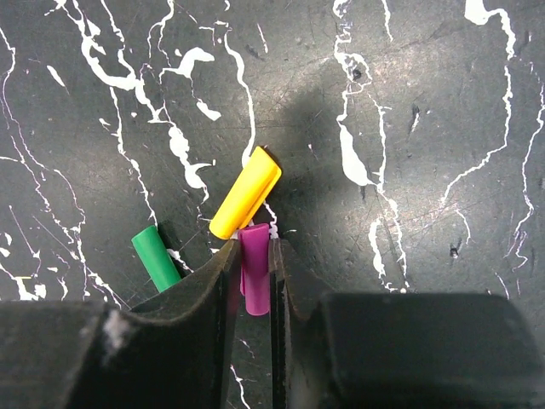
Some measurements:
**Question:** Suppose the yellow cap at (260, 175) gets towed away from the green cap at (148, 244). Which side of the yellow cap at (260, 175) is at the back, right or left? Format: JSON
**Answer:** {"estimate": "left"}

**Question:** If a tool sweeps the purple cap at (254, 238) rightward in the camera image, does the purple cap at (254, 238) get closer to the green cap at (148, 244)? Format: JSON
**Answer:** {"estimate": "no"}

